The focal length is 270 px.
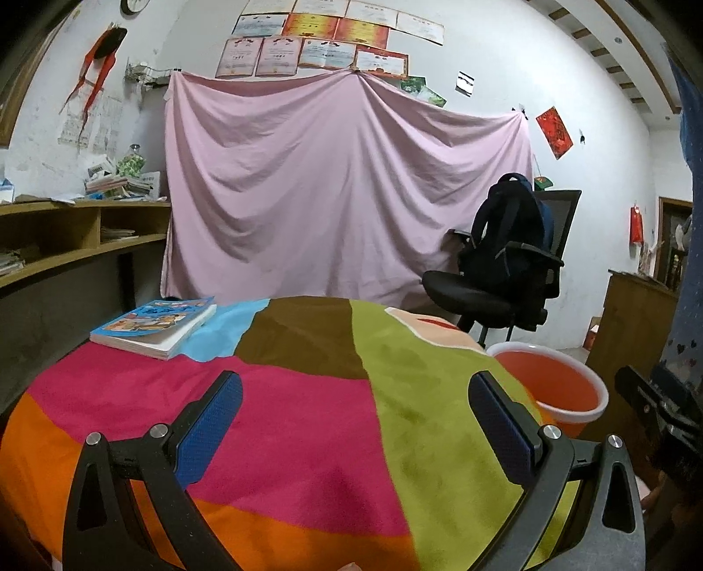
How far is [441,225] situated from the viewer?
4.005 feet

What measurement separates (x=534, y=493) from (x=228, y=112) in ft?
4.371

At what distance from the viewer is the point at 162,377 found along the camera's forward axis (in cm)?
21.0

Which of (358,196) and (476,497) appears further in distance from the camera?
(358,196)

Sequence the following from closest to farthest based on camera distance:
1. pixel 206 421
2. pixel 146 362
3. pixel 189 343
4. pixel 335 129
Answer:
1. pixel 206 421
2. pixel 146 362
3. pixel 189 343
4. pixel 335 129

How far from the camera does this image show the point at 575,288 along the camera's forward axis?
5.148 ft

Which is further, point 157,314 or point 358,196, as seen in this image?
point 358,196

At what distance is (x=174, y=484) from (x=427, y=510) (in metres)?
0.144

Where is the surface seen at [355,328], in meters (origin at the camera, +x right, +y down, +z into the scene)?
(0.003, 0.048, 0.399)

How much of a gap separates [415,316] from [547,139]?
1752 mm

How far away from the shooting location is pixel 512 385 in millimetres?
283

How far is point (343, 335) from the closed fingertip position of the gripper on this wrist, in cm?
24.5

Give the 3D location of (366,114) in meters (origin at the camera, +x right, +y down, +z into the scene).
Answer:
(0.062, -0.841, 1.041)

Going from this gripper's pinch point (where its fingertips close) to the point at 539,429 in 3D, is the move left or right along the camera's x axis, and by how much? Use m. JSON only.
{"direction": "right", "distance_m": 0.060}

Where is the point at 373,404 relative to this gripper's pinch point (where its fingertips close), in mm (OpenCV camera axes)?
(18, 61, 94)

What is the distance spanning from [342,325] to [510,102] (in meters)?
1.723

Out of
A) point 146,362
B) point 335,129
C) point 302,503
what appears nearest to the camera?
point 302,503

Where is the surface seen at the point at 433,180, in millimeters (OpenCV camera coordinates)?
(384, -554, 1165)

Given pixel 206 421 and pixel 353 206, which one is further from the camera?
pixel 353 206

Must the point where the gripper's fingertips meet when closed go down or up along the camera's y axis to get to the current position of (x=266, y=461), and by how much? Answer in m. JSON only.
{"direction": "down", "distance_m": 0.073}

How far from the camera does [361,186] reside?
1130mm

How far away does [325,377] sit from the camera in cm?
25.7

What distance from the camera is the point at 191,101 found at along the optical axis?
2.637ft

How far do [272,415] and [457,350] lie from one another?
0.901 feet

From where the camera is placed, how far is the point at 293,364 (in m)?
0.274

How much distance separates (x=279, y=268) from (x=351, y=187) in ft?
1.563

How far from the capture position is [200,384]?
211 mm
